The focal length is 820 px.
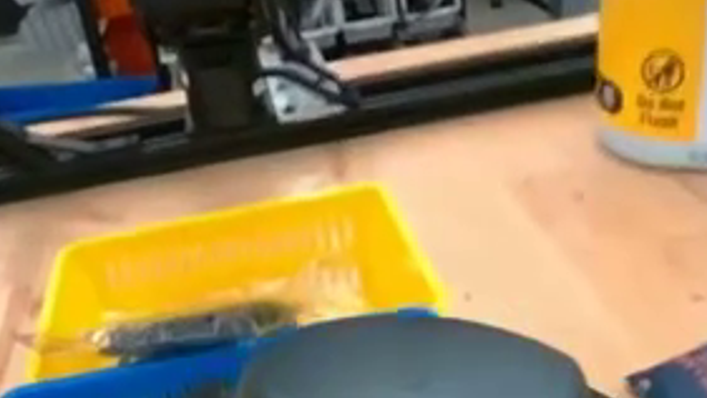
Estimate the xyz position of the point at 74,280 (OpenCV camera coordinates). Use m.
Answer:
(-0.123, 0.036, 0.349)

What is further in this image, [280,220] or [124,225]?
[124,225]

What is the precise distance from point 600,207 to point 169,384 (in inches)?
10.83

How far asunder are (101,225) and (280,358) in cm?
45.3

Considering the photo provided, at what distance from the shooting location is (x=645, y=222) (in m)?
0.43

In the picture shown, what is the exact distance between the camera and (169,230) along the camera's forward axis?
0.37m

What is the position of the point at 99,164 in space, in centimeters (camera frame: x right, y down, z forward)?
(-17.9, -2.3, 56.3)

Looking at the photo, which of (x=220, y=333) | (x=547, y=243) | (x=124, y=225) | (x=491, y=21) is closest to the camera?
(x=220, y=333)

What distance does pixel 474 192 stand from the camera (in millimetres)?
489

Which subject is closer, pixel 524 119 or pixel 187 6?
pixel 187 6

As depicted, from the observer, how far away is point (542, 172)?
19.78 inches

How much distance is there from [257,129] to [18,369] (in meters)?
0.25

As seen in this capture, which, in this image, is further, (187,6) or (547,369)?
(187,6)

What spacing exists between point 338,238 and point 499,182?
148mm

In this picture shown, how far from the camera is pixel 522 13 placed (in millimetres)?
3665

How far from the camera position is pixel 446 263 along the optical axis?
0.42 metres

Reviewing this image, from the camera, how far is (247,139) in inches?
22.50

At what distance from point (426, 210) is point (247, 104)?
0.543ft

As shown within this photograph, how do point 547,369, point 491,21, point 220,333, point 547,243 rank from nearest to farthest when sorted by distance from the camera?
point 547,369 < point 220,333 < point 547,243 < point 491,21

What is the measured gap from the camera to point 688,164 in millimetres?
474

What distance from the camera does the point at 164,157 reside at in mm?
566

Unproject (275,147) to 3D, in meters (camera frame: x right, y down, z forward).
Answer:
(-0.056, -0.036, 0.580)

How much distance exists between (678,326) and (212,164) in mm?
336
